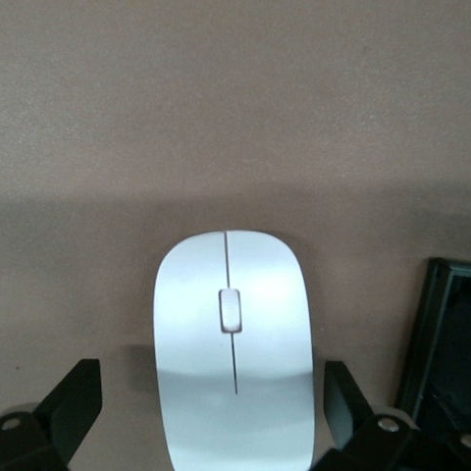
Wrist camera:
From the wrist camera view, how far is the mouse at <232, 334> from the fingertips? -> 4.8 centimeters
